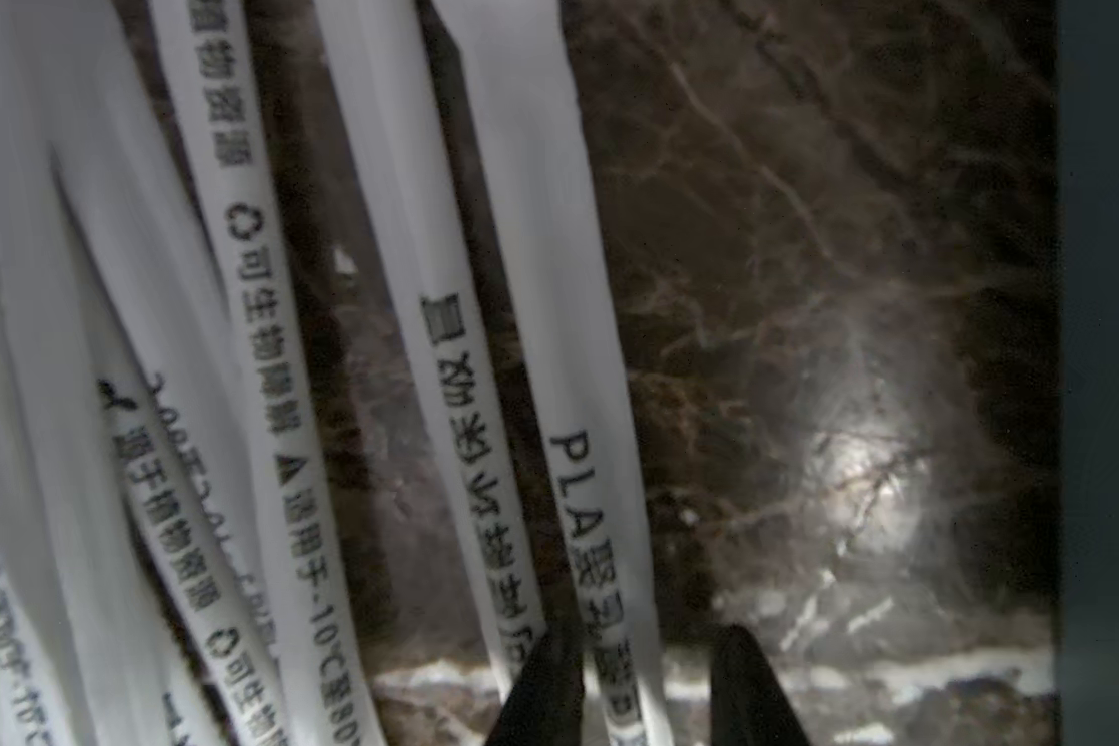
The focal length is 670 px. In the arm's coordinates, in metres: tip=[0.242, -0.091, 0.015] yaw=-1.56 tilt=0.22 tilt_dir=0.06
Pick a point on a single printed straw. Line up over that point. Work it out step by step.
Single printed straw: at (584, 481)
Where the gripper would land: (633, 648)
Gap right in the picture ≈ -0.007 m
Gap up in the picture ≈ 0.024 m
Picture right, in the arm's axes = (cos(yaw), sin(yaw)) = (cos(-1.56), sin(-1.56)) = (0.011, -1.000)
Picture up, in the arm's axes = (-sin(yaw), cos(yaw)) = (1.000, 0.011)
Move = gap right * picture right + gap up * picture up = -0.007 * (0.011, -1.000) + 0.024 * (1.000, 0.011) = (0.024, 0.007) m
Target = tip + move = (0.242, -0.091) + (0.024, 0.007) = (0.266, -0.084) m
Distance to move = sqrt(0.024^2 + 0.007^2) = 0.025 m
Lined up to begin with (within 0.02 m)? 0.025 >= 0.02, so no
